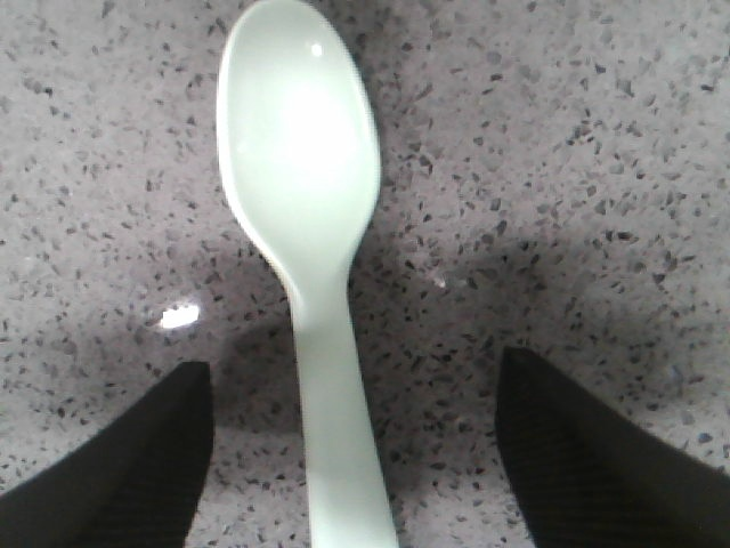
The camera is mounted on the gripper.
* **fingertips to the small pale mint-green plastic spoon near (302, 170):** 4.8 centimetres.
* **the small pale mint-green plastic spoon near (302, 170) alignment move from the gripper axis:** Left 1.0 centimetres, up 4.5 centimetres.
